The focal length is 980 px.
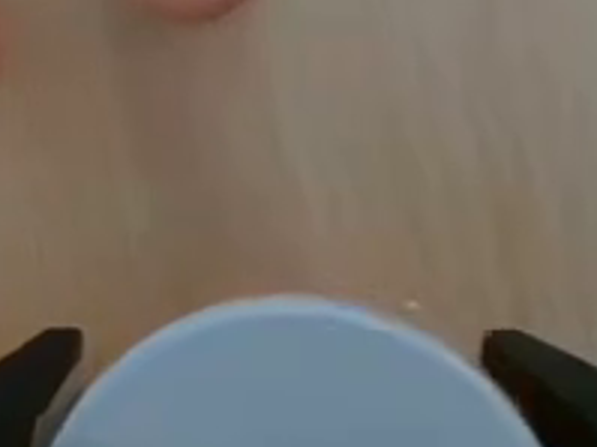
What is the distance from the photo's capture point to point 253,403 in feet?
0.274

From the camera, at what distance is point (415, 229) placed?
0.145 meters

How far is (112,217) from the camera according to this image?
0.497ft

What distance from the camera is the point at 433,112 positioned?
14.4cm

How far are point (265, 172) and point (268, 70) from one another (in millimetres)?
15

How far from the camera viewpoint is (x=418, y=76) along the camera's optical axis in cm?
14.4

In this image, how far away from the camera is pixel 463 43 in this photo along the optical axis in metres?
0.143

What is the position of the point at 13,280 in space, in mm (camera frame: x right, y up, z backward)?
(-46, -9, -154)

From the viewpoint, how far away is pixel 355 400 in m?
0.083

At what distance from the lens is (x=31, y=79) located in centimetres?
15.2

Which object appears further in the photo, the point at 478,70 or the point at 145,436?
the point at 478,70

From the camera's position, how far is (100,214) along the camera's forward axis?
0.497 feet

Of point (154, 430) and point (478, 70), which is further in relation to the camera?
point (478, 70)

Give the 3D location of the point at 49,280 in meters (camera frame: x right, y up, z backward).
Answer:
(-0.040, -0.009, -0.153)

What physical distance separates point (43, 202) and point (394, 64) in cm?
5.9

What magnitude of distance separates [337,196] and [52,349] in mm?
62

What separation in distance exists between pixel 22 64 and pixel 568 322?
0.300 ft

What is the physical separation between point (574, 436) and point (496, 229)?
59 mm

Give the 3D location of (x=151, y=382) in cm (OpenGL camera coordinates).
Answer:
(-1.3, -1.4, -8.4)

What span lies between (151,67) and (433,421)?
0.085 meters
